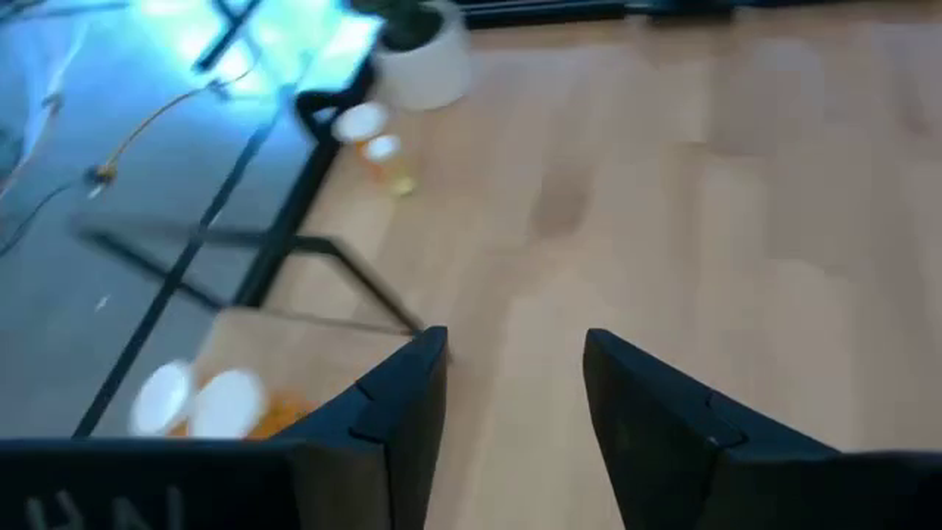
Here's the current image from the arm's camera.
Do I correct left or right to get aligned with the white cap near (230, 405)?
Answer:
The answer is left.
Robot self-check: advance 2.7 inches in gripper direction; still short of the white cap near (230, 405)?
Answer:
Yes.
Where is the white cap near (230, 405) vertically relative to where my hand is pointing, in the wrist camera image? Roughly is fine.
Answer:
Should be 5 inches down.
